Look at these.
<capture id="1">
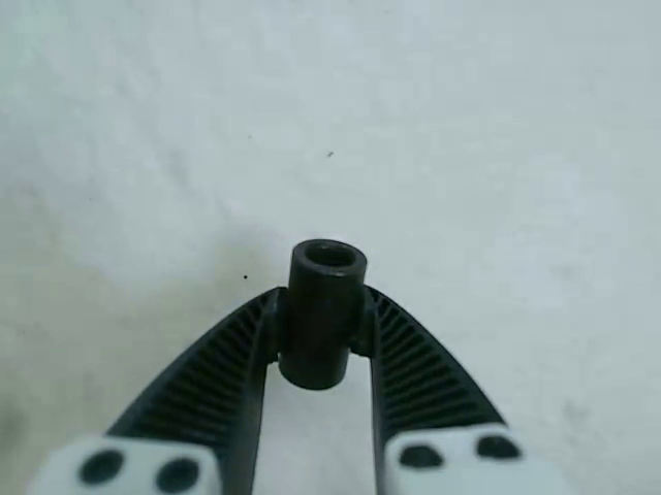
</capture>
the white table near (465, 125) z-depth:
16.1 centimeters
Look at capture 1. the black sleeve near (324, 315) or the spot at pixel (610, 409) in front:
The black sleeve near (324, 315)
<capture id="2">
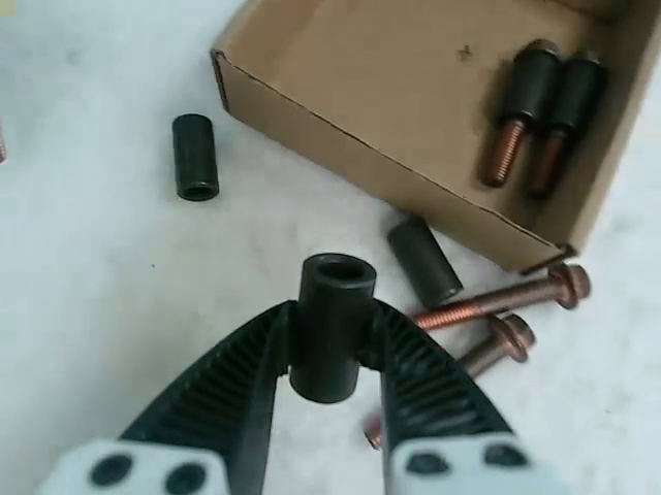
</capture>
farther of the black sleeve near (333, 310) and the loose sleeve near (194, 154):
The loose sleeve
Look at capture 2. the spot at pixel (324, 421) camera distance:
18.6 centimeters
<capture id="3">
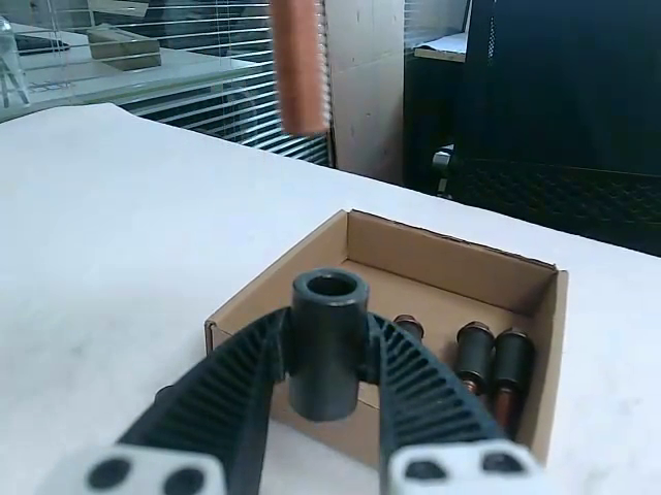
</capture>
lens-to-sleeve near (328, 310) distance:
11.2 centimeters
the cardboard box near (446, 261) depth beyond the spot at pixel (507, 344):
6.9 centimeters
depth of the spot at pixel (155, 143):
53.6 centimeters
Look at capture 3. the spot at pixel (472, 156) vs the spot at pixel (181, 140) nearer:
The spot at pixel (181, 140)
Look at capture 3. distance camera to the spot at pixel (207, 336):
22.3 centimeters
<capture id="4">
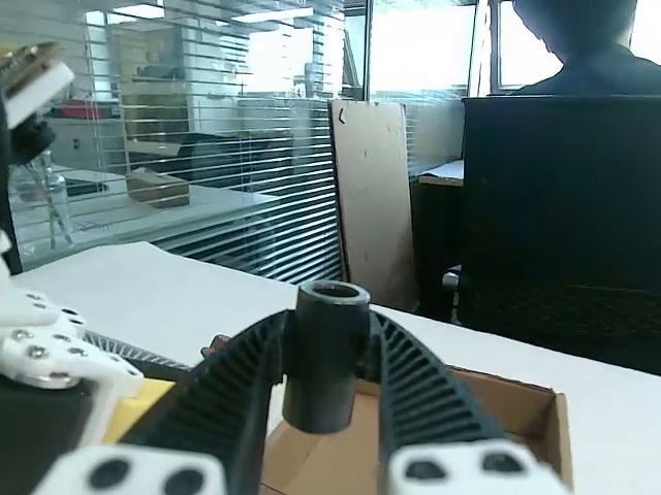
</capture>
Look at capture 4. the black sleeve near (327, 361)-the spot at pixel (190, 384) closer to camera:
The spot at pixel (190, 384)
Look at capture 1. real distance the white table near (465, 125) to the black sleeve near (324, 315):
8.8 centimeters
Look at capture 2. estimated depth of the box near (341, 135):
18.0 centimeters
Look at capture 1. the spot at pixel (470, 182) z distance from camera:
16.1 centimeters
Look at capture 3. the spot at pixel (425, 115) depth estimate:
165.9 centimeters
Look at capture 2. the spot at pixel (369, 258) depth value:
21.0 centimeters
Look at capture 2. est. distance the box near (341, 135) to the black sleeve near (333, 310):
8.9 centimeters
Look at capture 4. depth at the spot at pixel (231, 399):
9.2 centimeters
